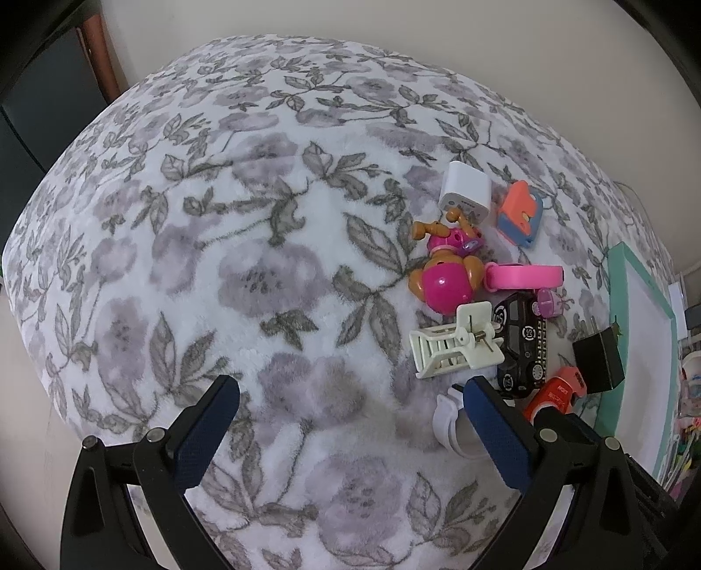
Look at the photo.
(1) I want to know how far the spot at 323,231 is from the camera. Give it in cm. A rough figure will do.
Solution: 19 cm
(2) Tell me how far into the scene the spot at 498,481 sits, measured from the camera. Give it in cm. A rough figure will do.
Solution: 14 cm
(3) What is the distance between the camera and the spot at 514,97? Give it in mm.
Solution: 310 mm
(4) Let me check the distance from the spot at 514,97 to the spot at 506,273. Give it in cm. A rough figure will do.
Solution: 42 cm
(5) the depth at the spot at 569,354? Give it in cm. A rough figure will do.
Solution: 18 cm
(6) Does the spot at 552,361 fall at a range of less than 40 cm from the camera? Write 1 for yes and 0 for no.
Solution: 1
